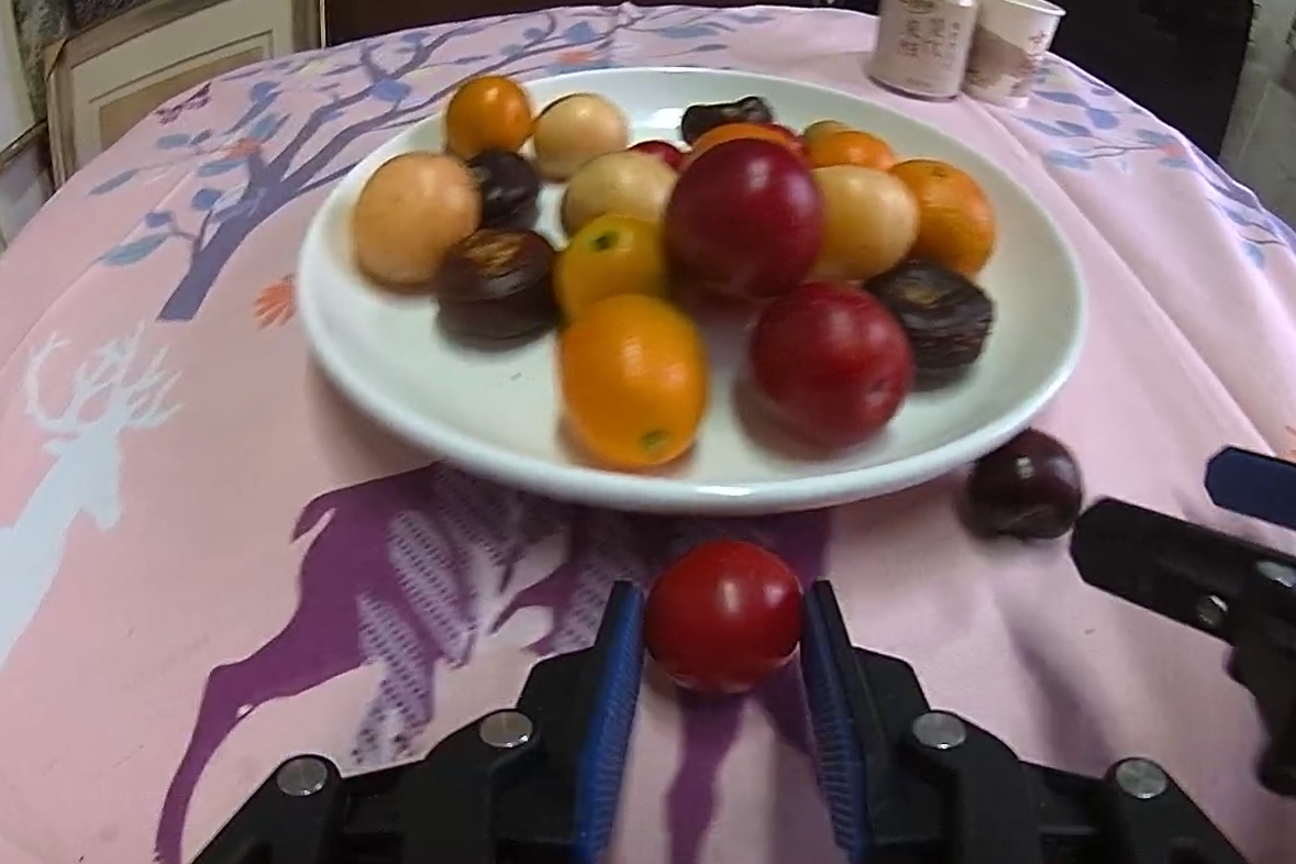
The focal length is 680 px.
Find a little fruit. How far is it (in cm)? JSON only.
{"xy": [829, 355], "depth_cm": 14.8}
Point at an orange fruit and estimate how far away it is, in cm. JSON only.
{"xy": [633, 370], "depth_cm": 14.2}
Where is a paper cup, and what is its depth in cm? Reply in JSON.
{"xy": [1012, 33], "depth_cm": 37.3}
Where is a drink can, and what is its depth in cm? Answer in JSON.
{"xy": [927, 3], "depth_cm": 35.3}
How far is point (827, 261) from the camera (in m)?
0.182
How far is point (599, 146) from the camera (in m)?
0.250
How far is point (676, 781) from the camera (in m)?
0.122
